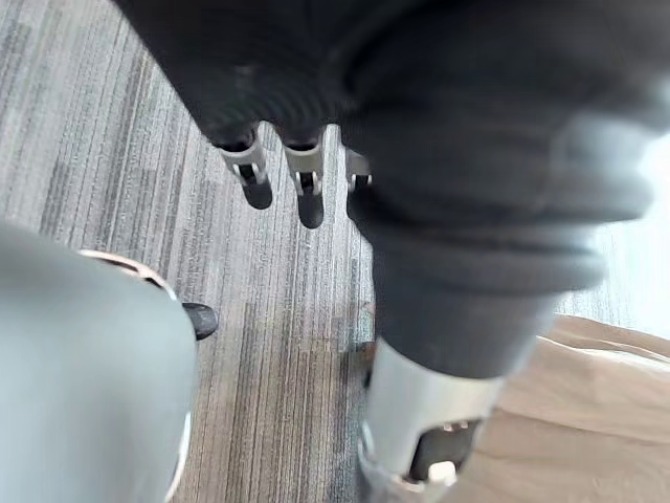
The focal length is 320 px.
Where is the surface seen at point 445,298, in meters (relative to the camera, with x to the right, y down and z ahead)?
(0.022, 0.008, 0.068)

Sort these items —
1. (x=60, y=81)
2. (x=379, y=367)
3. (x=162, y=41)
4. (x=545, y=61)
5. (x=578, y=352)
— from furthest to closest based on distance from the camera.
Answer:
(x=60, y=81)
(x=578, y=352)
(x=379, y=367)
(x=162, y=41)
(x=545, y=61)

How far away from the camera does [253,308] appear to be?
577 mm

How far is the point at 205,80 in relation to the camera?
0.236 ft

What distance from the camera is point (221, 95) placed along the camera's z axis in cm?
7.7

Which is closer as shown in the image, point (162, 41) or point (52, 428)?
point (162, 41)

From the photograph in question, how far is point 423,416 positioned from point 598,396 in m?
0.32

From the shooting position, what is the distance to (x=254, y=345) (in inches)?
22.37

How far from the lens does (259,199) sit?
18.2 centimetres

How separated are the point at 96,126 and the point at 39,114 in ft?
0.25

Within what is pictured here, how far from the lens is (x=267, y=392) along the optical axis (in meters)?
0.56

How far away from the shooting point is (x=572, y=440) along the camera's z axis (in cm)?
31.2

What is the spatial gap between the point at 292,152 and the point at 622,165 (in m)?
0.11

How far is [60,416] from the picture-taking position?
0.11 meters

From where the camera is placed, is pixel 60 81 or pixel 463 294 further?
pixel 60 81

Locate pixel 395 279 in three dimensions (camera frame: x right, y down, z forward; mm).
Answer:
(11, 4, 72)

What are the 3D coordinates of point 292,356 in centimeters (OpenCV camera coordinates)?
(-9.9, 17.9, 59.6)

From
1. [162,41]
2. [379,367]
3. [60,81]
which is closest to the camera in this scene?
[162,41]

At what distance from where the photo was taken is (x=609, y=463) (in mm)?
287

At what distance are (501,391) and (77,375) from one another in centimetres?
38.8

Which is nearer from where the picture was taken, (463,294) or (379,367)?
(463,294)

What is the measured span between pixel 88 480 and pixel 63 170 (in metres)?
0.54

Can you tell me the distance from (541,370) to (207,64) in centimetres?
39.1
